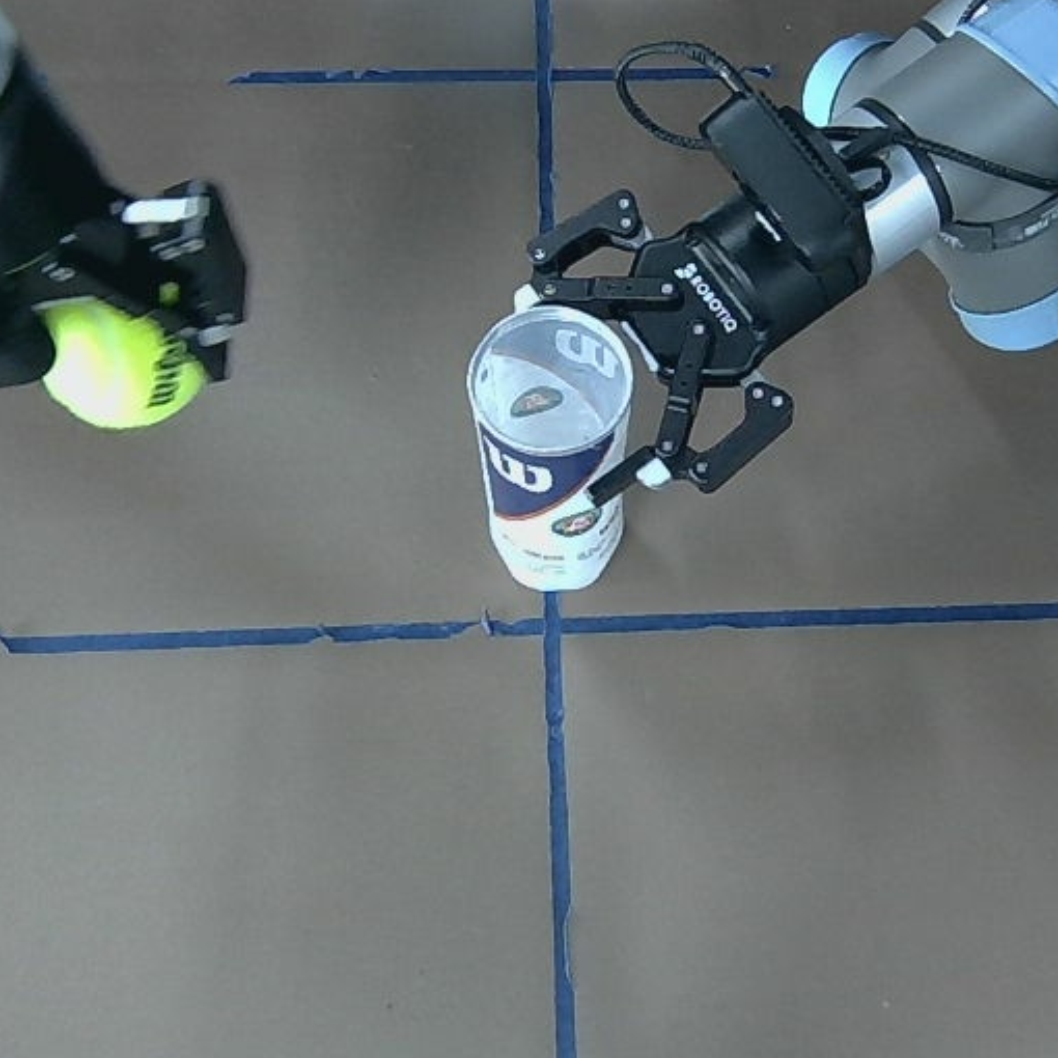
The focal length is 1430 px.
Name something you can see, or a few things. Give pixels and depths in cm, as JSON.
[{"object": "yellow tennis ball", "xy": [113, 368], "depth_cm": 56.9}, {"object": "clear tennis ball can", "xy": [552, 386], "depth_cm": 75.6}]
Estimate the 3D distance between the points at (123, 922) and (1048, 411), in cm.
61.8
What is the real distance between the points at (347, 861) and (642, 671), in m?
0.192
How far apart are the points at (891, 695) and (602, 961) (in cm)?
22.0
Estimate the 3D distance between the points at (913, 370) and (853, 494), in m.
0.098
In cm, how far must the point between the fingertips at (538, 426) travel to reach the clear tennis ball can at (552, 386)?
6.8
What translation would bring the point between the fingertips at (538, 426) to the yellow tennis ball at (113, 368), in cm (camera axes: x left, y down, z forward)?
15.9, -2.1, -12.2
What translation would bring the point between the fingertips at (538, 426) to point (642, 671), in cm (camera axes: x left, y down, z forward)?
-4.9, 13.8, 13.0
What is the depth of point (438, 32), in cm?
101.1
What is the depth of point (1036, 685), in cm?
83.6
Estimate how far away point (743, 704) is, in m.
0.823
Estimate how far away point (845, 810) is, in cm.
80.0
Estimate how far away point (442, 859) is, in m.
0.780
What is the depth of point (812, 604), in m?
0.847
